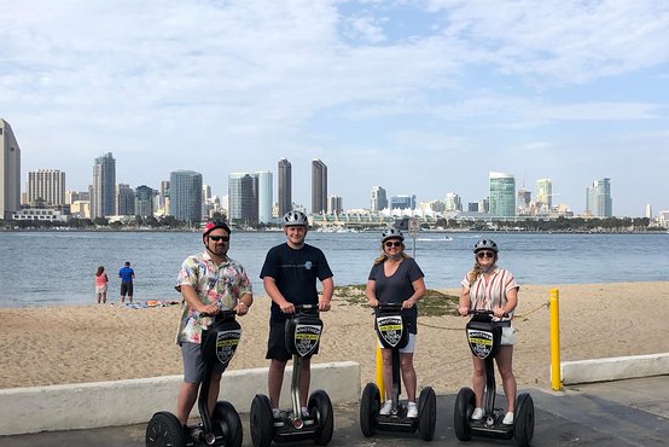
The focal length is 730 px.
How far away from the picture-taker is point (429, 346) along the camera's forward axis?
14729 mm

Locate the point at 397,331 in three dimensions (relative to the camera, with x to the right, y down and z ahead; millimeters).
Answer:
(545, 931, 6258)

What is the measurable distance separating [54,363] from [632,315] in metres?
16.4

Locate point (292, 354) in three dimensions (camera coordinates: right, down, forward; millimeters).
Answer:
(-340, 1073, 5963)

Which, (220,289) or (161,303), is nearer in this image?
(220,289)

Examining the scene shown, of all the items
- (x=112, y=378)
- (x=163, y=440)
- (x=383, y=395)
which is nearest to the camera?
(x=163, y=440)

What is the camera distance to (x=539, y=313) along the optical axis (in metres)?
21.8

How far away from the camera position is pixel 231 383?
23.5 feet

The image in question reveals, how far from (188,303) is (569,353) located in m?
10.9

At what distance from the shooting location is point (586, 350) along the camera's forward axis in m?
14.9

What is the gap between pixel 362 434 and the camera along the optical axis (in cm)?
647

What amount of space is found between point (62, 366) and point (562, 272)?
167ft

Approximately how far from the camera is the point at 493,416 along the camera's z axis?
20.5 feet

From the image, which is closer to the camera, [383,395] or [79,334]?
[383,395]

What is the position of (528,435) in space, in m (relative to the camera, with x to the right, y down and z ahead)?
(1.61, 1.76, 6.01)

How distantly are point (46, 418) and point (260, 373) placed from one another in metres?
1.98

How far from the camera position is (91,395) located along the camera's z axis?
6541mm

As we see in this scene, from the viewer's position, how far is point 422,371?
11.6m

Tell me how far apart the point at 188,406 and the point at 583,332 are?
14506 mm

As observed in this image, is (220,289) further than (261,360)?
No

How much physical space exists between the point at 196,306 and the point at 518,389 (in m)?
4.66

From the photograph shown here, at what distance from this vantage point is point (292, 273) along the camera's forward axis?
6.09m

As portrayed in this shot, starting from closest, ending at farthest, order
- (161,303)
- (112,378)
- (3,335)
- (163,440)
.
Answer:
(163,440) → (112,378) → (3,335) → (161,303)
